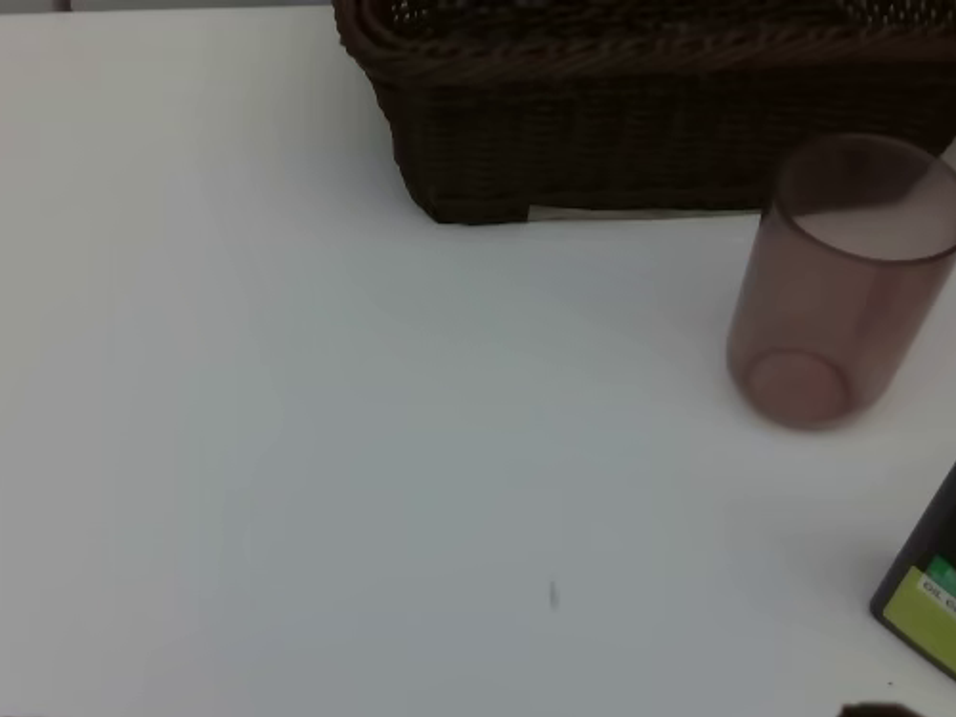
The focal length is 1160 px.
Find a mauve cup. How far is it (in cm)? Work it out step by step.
Pixel: (846, 278)
Endpoints: (758, 412), (909, 144)
Apparent size = sqrt((909 - 758)^2 + (412 - 144)^2) = 308 px
True size ≈ 11.6 cm
Depth = focal length * true size / apparent size = 1160 * 11.6 / 308 = 43.7 cm
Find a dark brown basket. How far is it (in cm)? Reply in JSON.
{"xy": [654, 115], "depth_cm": 50.4}
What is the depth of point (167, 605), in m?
0.426
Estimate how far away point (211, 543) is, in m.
0.444
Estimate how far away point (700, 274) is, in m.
0.543
